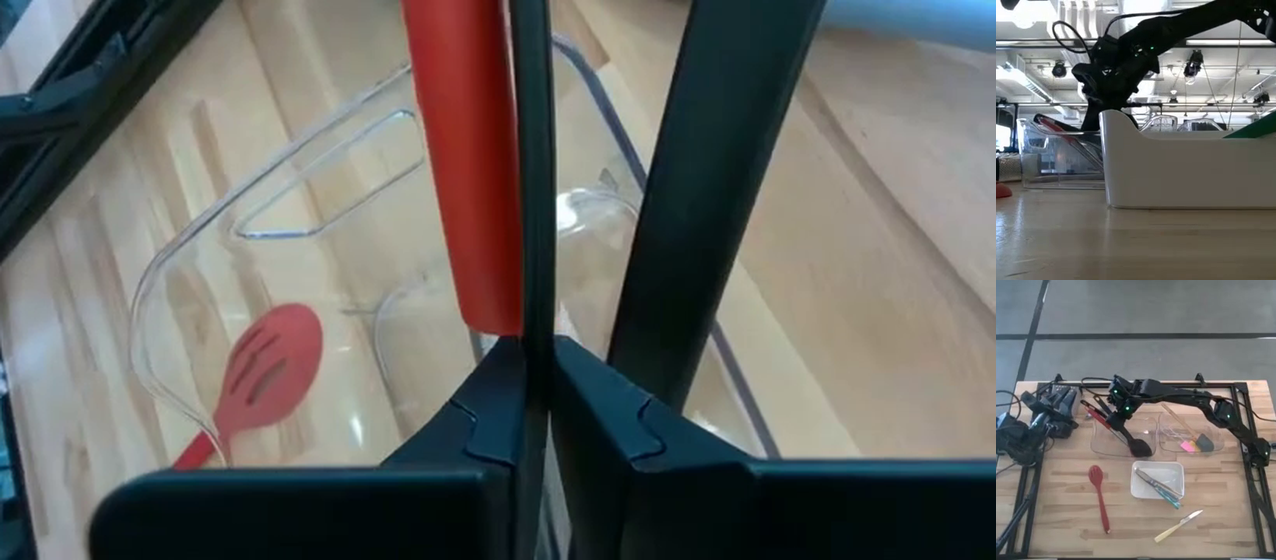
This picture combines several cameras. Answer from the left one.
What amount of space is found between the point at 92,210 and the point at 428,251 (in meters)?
0.313

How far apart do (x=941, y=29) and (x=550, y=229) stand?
0.476 ft

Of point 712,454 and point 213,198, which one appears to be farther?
point 213,198

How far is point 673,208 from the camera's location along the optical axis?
0.319ft

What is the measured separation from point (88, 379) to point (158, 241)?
5.01 inches

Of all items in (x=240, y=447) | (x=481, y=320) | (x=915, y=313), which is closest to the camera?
(x=481, y=320)

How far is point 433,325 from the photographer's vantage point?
238 mm

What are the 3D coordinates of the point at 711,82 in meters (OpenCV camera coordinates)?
(0.038, -0.034, 0.089)

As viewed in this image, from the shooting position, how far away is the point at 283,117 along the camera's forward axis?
29.3 centimetres

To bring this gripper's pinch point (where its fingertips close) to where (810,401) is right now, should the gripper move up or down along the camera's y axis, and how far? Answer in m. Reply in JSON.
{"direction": "down", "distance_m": 0.024}

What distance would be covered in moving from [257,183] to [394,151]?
102mm

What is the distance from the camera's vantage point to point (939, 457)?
153mm

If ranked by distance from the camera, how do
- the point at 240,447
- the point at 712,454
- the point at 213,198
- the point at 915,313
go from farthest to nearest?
1. the point at 213,198
2. the point at 240,447
3. the point at 915,313
4. the point at 712,454

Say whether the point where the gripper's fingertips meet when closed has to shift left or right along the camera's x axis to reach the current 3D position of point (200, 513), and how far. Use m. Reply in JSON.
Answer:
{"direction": "left", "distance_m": 0.031}

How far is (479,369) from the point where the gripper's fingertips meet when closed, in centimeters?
2.5

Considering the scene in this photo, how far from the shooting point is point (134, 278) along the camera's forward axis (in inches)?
13.94

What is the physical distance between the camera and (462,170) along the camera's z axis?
10.3 centimetres

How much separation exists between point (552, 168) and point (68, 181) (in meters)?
0.468

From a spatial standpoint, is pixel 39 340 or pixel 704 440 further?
pixel 39 340

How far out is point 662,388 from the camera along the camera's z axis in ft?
0.354

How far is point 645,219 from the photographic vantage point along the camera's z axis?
0.101m

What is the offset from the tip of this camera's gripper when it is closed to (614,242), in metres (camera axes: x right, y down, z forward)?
(0.037, -0.032, 0.092)

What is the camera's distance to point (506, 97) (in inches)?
3.84

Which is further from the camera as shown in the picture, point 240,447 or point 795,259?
point 240,447

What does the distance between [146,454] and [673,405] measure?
0.365m

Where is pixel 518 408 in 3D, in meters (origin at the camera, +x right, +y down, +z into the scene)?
(0.003, 0.019, 0.074)

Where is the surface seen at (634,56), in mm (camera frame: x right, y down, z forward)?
(55, -88, 202)
